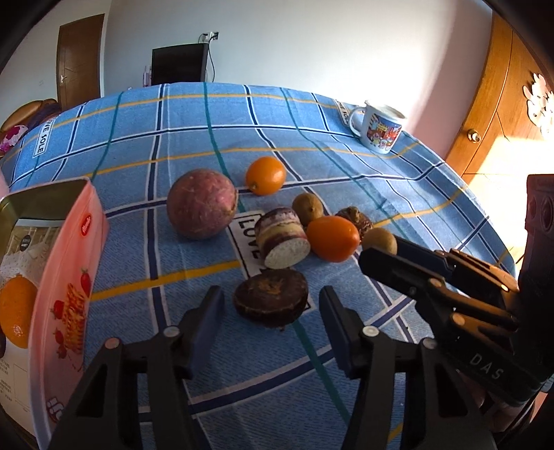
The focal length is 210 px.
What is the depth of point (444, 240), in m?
0.23
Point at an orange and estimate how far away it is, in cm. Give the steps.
Location: (266, 175)
Edges: (249, 165), (281, 187)
Size in pixels = √((281 - 249)² + (187 - 165)²) = 39 px
True size ≈ 3.6 cm
Depth = focal length × true size / size in pixels = 210 × 3.6 / 39 = 19.4 cm
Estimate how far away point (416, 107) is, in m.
0.74
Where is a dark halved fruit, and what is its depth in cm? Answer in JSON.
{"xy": [270, 302], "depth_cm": 10.1}
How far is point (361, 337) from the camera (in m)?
0.07
